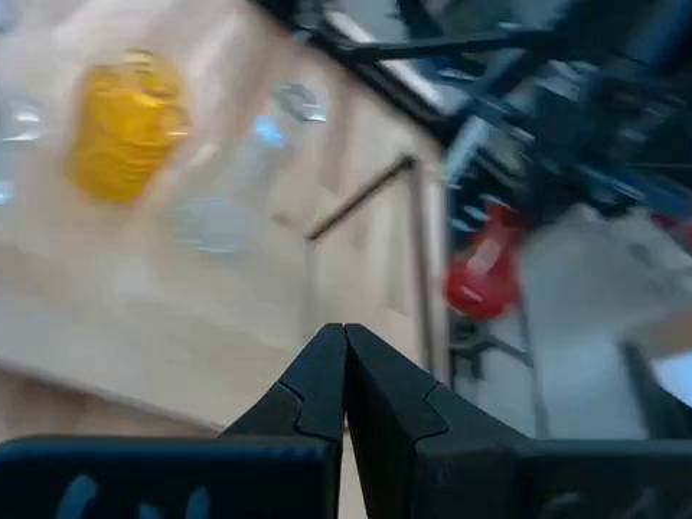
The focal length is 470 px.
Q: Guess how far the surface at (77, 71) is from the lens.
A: around 0.430 metres
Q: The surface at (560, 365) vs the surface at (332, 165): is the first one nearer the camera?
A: no
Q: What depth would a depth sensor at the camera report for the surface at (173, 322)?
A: around 0.323 metres
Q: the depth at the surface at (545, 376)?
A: around 2.435 metres
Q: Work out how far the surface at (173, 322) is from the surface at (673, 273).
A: around 4.482 metres
